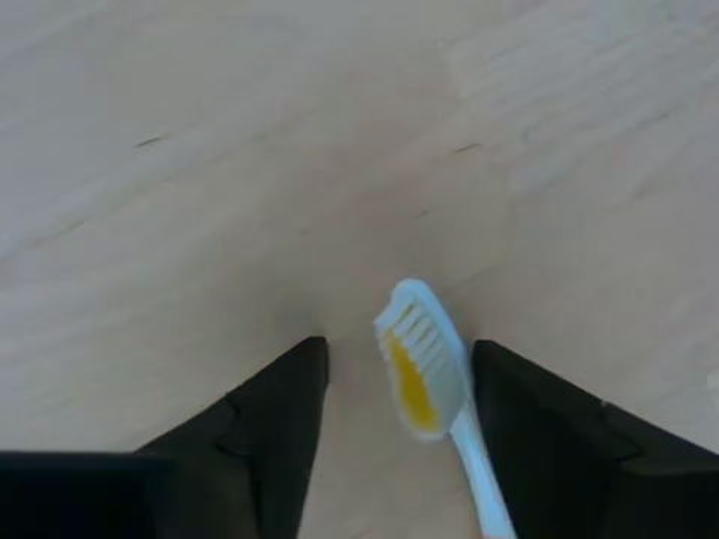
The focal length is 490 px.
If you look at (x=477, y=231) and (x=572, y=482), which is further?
(x=477, y=231)

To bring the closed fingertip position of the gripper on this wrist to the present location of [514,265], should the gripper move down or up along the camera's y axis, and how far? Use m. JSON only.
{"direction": "up", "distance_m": 0.021}

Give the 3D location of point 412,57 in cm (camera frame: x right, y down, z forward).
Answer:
(1.0, -4.1, 9.3)

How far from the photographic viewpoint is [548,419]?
7.3cm

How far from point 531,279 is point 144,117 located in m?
0.084

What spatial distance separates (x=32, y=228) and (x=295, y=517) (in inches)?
2.98

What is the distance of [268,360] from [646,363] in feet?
0.268

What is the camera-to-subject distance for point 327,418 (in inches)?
4.10

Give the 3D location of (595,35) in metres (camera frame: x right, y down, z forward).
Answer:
(0.046, -0.045, 0.094)

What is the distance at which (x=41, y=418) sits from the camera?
10.1 cm

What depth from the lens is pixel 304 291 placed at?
100 mm

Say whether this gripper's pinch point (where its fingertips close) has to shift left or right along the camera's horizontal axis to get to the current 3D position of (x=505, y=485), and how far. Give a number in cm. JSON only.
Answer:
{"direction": "right", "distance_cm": 1.8}

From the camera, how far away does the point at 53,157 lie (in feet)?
0.306

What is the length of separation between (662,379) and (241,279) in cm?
9.4

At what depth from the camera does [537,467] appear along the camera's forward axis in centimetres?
7.7

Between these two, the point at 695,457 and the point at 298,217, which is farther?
the point at 298,217

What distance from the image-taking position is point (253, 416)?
6.7 centimetres

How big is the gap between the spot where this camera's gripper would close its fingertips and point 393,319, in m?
0.013

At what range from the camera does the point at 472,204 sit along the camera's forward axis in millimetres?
98

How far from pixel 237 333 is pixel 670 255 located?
9.2 cm

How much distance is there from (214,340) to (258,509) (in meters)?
0.048

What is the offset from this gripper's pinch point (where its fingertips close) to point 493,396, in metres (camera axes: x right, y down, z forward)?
(0.017, 0.004, -0.017)

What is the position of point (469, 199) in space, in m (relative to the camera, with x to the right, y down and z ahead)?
(0.022, -0.014, 0.098)

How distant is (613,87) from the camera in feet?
0.315
